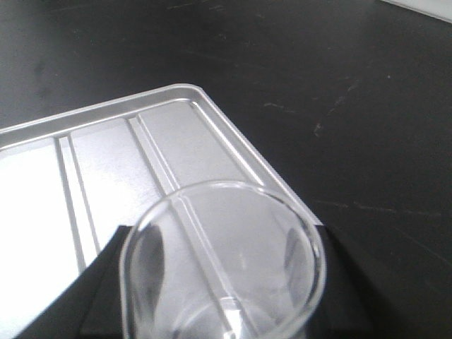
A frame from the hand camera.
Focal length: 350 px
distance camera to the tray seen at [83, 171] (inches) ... 7.5
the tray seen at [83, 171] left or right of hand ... left
